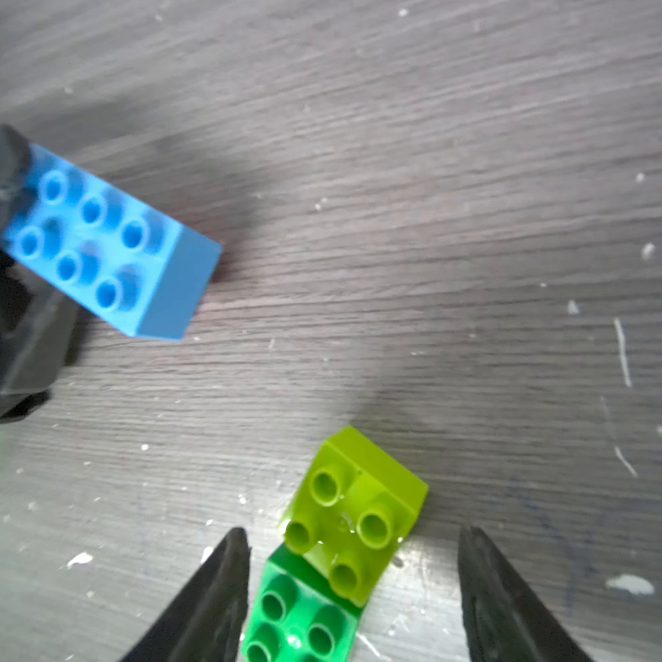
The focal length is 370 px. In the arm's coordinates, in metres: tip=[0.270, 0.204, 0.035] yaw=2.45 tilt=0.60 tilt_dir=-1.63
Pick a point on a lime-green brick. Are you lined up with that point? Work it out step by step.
Lime-green brick: pixel (359, 511)
Spot straight below the gripper: (370, 545)
Error right in the picture ≈ -0.004 m
Error up in the picture ≈ 0.007 m
Picture right, in the arm's axes = (cos(yaw), sin(yaw)) = (cos(2.45), sin(2.45)) = (-0.770, 0.638)
Picture up, in the arm's axes = (-sin(yaw), cos(yaw)) = (-0.638, -0.770)
Move = error right × picture right + error up × picture up = -0.004 × (-0.770, 0.638) + 0.007 × (-0.638, -0.770) = (-0.001, -0.008) m
New position = tip + move = (0.270, 0.204) + (-0.001, -0.008) = (0.269, 0.196) m
Distance to move = √((-0.001)² + (-0.008)²) = 0.008 m
Lined up (within 0.02 m)? 0.008 < 0.02, so yes
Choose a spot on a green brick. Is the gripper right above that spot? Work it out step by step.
Green brick: pixel (296, 615)
Spot straight below the gripper: (370, 545)
Error right in the picture ≈ -0.022 m
Error up in the picture ≈ -0.023 m
Picture right, in the arm's axes = (cos(yaw), sin(yaw)) = (cos(2.45), sin(2.45)) = (-0.770, 0.638)
Picture up, in the arm's axes = (-sin(yaw), cos(yaw)) = (-0.638, -0.770)
Move = error right × picture right + error up × picture up = -0.022 × (-0.770, 0.638) + (-0.023) × (-0.638, -0.770) = (0.032, 0.004) m
New position = tip + move = (0.270, 0.204) + (0.032, 0.004) = (0.302, 0.208) m
Distance to move = √(0.032² + 0.004²) = 0.032 m
Lined up (within 0.02 m)? 0.032 ≥ 0.02, so no
